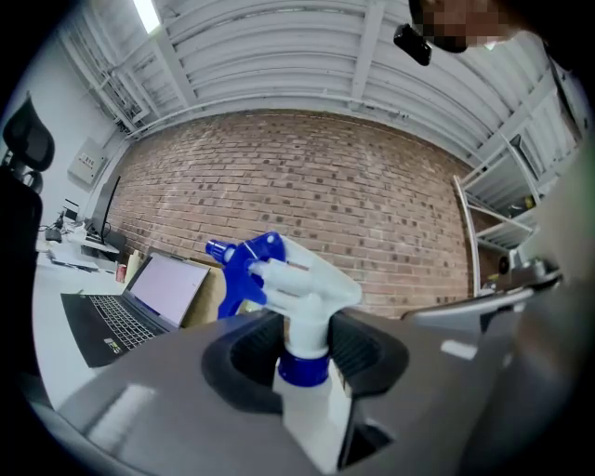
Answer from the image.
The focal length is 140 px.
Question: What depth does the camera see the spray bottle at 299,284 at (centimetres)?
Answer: 8.3 cm.

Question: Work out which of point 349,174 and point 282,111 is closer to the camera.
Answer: Point 349,174.

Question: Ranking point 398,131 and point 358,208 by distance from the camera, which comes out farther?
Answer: Point 398,131.

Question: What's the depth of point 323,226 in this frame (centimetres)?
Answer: 70.4 cm.

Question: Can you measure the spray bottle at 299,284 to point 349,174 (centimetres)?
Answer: 89.6 cm.

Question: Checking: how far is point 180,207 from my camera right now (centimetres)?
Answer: 72.2 cm.

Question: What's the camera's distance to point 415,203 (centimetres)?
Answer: 77.0 cm.

